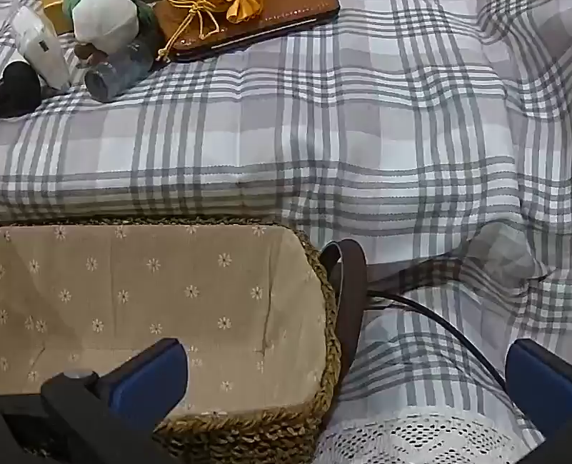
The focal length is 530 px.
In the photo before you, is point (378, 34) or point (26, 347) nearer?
point (26, 347)

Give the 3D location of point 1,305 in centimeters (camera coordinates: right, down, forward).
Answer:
(-19.6, 5.1, 32.6)

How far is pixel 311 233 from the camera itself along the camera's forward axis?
356mm

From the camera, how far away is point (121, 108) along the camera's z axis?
360mm

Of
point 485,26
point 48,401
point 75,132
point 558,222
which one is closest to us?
point 48,401

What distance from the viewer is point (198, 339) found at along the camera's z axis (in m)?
0.37

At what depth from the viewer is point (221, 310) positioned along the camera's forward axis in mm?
372

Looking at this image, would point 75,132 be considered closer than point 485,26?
Yes

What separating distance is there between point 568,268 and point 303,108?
0.22 meters

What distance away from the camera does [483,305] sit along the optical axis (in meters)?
0.37

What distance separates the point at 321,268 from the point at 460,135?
131 mm

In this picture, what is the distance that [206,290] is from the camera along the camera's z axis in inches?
14.52

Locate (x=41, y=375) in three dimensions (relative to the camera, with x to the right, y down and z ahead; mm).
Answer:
(-176, 101, 342)

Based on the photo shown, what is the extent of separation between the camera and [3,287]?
33.1 centimetres

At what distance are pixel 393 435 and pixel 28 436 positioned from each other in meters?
0.22

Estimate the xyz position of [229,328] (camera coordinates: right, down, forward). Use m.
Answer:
(-0.041, 0.068, 0.374)

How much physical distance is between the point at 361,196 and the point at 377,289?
69mm

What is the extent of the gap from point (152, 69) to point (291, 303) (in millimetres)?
217

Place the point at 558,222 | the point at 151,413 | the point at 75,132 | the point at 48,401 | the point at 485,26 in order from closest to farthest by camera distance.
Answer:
the point at 48,401, the point at 151,413, the point at 558,222, the point at 75,132, the point at 485,26

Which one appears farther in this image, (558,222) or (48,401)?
(558,222)

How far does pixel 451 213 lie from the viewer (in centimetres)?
33.2

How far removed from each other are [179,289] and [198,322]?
0.03 meters

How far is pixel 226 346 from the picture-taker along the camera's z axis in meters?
0.38
